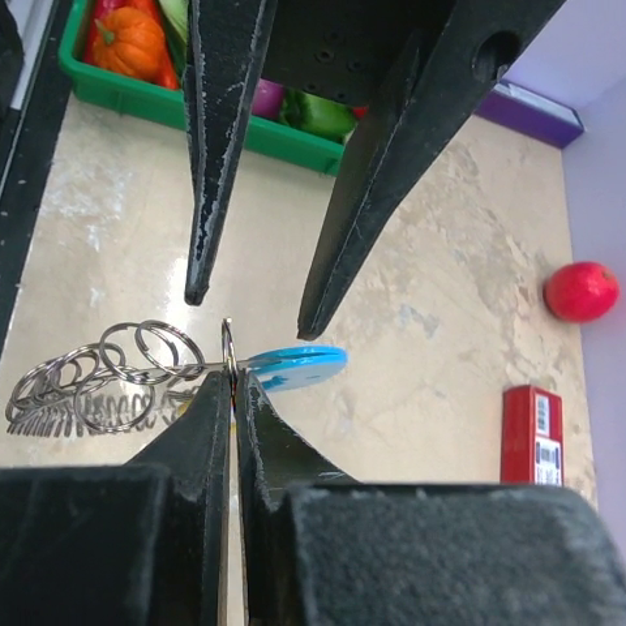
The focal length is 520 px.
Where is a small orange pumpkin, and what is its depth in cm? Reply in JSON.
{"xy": [128, 48], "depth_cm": 49.3}
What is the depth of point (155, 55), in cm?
50.8
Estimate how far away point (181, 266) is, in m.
0.533
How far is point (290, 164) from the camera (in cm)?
61.2
